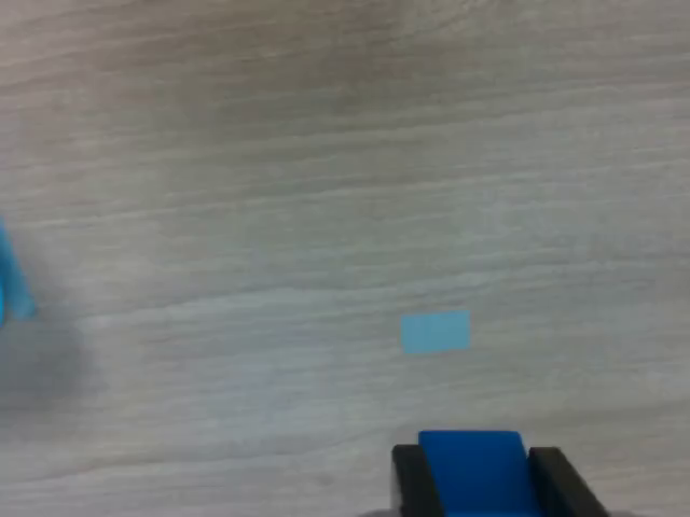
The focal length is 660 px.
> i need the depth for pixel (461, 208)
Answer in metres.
About 0.240 metres from the camera.
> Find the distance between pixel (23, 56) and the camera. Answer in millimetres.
Estimated at 212 millimetres.
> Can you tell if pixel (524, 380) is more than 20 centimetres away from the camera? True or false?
True
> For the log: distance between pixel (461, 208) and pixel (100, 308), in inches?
roughly 5.7 inches
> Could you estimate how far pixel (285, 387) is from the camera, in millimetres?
Somewhere near 277 millimetres.
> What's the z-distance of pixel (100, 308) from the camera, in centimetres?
The camera is 25.8 centimetres from pixel (100, 308).
